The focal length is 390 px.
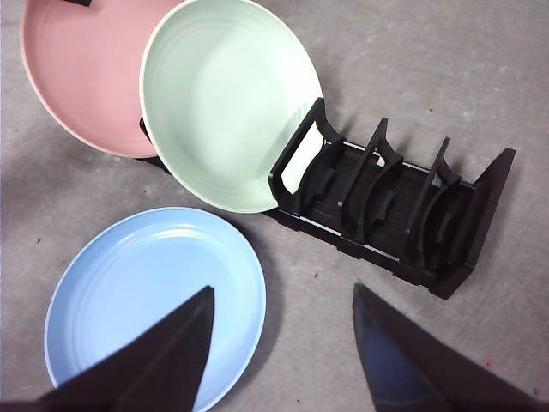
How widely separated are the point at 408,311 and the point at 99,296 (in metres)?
0.290

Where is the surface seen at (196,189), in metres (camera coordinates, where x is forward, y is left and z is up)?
(0.331, 0.072, 0.013)

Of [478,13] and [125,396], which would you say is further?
[478,13]

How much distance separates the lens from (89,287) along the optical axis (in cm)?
37.4

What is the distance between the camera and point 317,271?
14.66 inches

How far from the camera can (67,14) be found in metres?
0.379

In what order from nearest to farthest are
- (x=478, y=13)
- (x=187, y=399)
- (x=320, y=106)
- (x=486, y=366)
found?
(x=187, y=399)
(x=486, y=366)
(x=320, y=106)
(x=478, y=13)

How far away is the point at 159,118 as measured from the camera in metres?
0.321

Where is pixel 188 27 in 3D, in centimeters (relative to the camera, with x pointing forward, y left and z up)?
(33.9, 8.1, 15.5)

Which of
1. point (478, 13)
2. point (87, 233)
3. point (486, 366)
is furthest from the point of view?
point (478, 13)

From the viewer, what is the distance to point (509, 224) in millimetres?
374

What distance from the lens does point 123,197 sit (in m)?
0.437

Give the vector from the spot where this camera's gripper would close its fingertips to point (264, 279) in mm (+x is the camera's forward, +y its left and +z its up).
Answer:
(251, 17, -43)

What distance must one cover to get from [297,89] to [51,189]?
1.004 feet

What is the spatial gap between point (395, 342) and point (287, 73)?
367 mm

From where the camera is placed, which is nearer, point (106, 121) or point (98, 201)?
point (106, 121)

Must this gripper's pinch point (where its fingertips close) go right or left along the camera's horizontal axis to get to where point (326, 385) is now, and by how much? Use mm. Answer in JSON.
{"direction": "right", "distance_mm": 36}

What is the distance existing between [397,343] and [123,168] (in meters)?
0.436

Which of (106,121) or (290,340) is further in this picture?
(106,121)

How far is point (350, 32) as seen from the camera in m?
0.530

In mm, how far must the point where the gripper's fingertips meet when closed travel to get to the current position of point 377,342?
37

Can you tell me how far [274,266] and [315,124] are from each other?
15.2cm

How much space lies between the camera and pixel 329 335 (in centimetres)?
34.2

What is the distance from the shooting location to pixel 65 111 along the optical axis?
0.373m

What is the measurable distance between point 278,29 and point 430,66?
0.213 meters

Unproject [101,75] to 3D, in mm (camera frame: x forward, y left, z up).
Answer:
(404, 187, 135)

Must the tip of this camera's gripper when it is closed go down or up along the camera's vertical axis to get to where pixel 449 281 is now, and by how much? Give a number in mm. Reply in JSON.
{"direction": "down", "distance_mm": 33}
